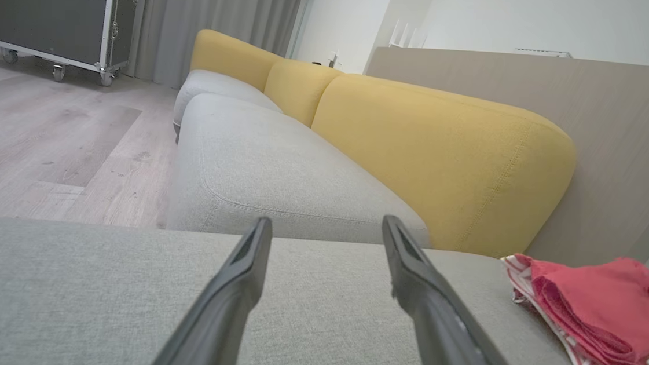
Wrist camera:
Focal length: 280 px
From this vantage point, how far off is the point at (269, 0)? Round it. 310 centimetres, roughly.
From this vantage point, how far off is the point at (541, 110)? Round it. 88 centimetres, roughly.
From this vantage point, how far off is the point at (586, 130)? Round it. 77 centimetres, roughly.
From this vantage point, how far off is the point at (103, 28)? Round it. 182 centimetres, roughly.
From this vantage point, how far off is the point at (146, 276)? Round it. 20 centimetres, roughly.
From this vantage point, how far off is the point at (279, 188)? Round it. 53 centimetres, roughly.
